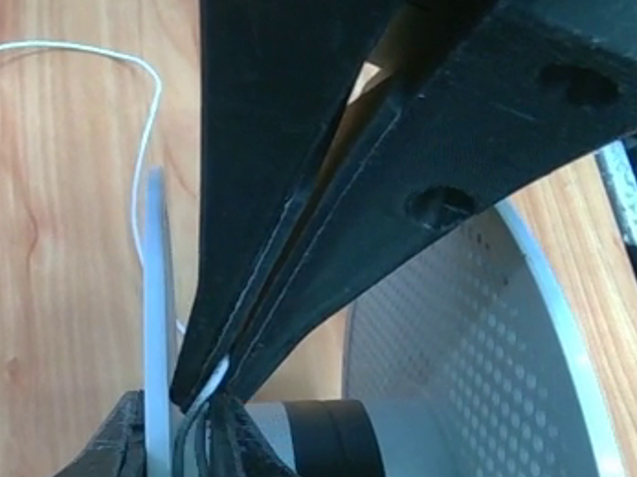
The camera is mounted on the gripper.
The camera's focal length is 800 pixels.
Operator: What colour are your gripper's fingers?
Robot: Your gripper's fingers are black.
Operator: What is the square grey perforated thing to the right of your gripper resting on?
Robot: The grey perforated thing is round rather than square, and it is over a wood-grain surface.
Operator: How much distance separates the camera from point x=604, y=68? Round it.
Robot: ~0.08 metres
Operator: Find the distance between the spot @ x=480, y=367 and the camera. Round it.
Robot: ~0.17 metres
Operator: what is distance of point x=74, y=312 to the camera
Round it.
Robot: ~0.32 metres
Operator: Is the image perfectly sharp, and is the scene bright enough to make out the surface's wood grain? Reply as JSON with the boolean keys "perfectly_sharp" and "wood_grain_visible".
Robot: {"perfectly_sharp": false, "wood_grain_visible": true}
